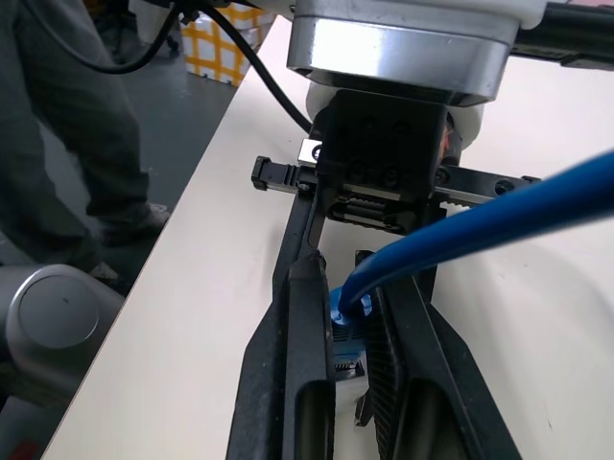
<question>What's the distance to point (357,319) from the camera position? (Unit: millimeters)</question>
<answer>About 81 mm.</answer>
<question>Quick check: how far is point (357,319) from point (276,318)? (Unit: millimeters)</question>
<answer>Around 19 mm.</answer>
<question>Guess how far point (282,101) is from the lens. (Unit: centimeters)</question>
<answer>Looks like 20.9 cm.</answer>
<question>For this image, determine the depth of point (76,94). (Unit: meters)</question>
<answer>Roughly 0.702 m.</answer>
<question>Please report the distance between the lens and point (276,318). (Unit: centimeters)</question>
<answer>It's roughly 7.1 cm from the lens.</answer>
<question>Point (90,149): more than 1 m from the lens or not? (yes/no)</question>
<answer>No.</answer>
